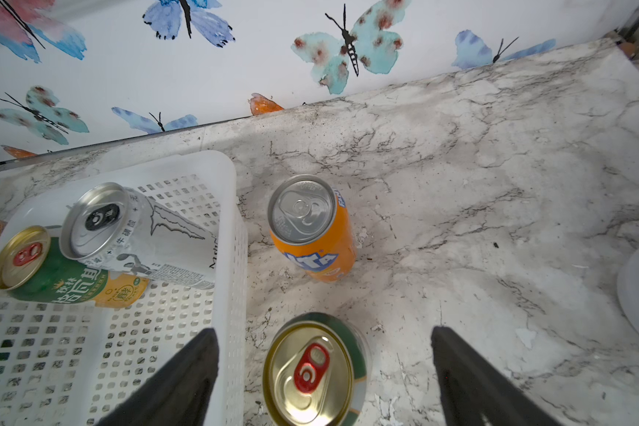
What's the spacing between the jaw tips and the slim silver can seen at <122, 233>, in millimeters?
156 millimetres.
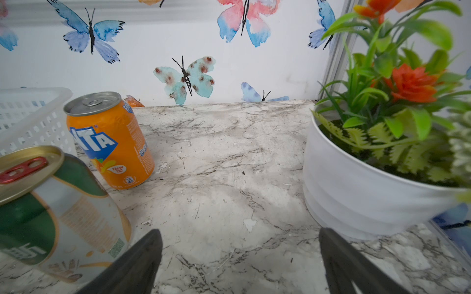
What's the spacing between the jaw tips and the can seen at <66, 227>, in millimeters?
125 millimetres.
